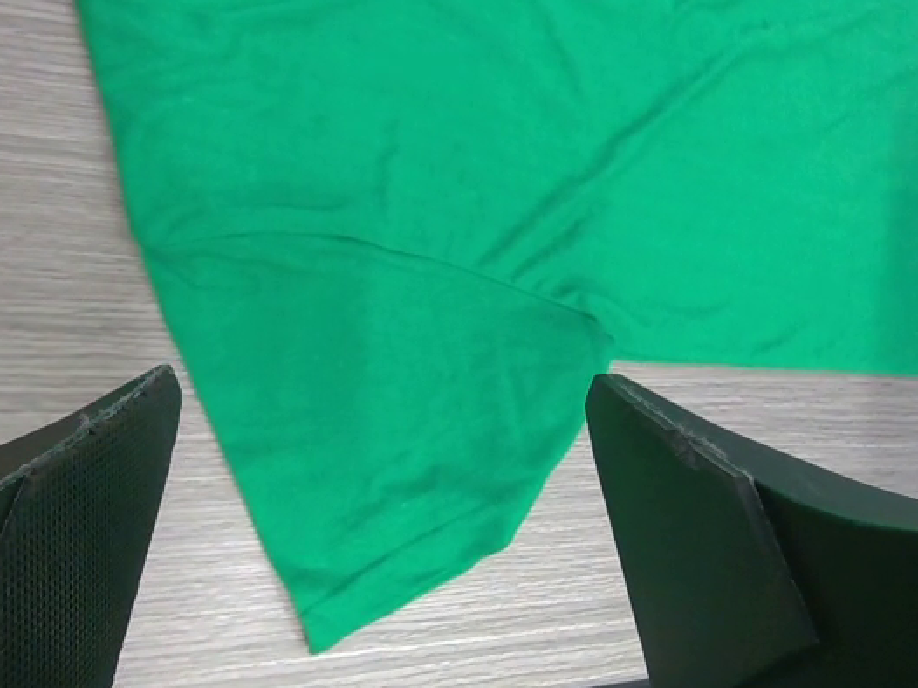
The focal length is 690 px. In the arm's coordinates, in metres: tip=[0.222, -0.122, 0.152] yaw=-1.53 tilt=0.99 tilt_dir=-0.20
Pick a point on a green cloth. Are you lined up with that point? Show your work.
Green cloth: pixel (466, 145)
Going straight down, the gripper lands at: (276, 376)
Error right in the image ~ 0.083 m
Error up in the image ~ 0.103 m
Image right, in the arm's axes = (cos(yaw), sin(yaw)) = (cos(-1.53), sin(-1.53)) = (0.041, -0.999)
Image up, in the arm's axes = (-sin(yaw), cos(yaw)) = (0.999, 0.041)
Move = error right * image right + error up * image up = 0.083 * (0.041, -0.999) + 0.103 * (0.999, 0.041) = (0.106, -0.079) m
Goal = tip + move = (0.222, -0.122) + (0.106, -0.079) = (0.328, -0.201) m
Length of the move = sqrt(0.106**2 + (-0.079)**2) = 0.132 m
Lined up (within 0.02 m)? 0.132 >= 0.02, so no
